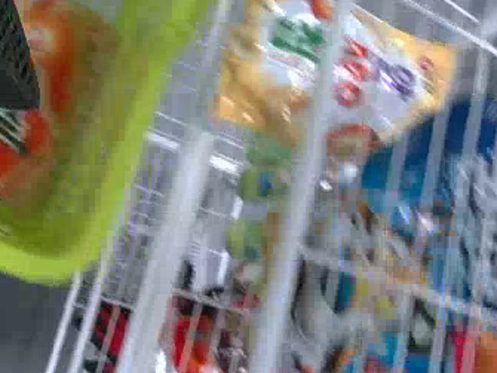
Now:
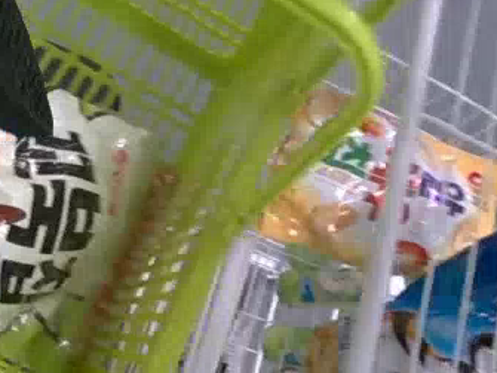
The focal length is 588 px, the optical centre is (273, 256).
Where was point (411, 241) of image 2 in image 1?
[363, 125]
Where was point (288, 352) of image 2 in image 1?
[249, 247]
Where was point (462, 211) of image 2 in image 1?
[412, 96]
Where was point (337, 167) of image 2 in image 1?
[290, 51]
